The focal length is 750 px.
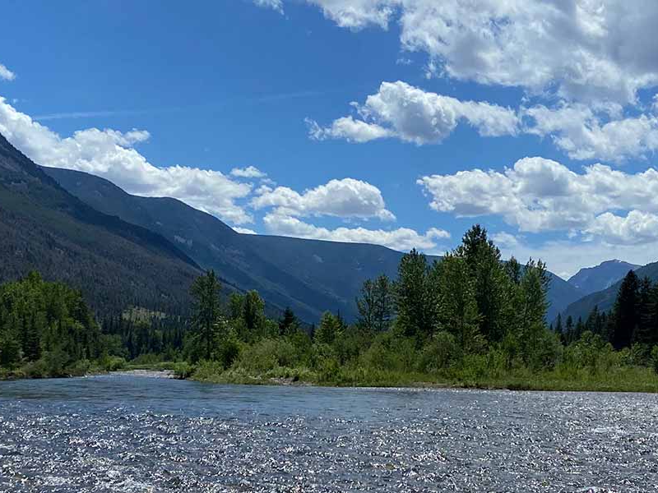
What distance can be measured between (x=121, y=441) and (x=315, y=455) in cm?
715

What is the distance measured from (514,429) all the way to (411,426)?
401cm

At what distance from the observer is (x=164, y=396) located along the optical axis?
52.0 meters

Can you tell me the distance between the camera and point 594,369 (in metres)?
70.6

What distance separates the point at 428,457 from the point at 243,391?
3823cm

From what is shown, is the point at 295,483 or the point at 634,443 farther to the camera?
the point at 634,443

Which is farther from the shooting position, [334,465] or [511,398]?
[511,398]

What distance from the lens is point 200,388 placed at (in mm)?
65232

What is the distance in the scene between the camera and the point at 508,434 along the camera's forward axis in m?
26.9

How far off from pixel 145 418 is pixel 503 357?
45.3 meters

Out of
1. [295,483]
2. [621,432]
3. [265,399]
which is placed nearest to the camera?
[295,483]

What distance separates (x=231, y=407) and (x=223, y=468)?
809 inches

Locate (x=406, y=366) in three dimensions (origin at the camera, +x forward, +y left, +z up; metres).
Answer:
(73.44, -7.70, -11.78)

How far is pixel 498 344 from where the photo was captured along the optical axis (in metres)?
76.9

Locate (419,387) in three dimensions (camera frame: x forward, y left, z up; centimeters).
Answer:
(6424, -787, -1215)

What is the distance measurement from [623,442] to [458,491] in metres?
10.6

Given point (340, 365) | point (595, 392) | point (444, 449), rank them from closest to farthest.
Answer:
point (444, 449), point (595, 392), point (340, 365)

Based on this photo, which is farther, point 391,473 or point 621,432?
point 621,432

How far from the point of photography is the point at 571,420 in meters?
32.1

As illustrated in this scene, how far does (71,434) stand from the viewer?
26843mm

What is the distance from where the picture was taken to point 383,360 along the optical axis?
74.1 m

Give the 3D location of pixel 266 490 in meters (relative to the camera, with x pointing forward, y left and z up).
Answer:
(16.52, 1.37, -5.36)

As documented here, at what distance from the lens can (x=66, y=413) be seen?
3582cm
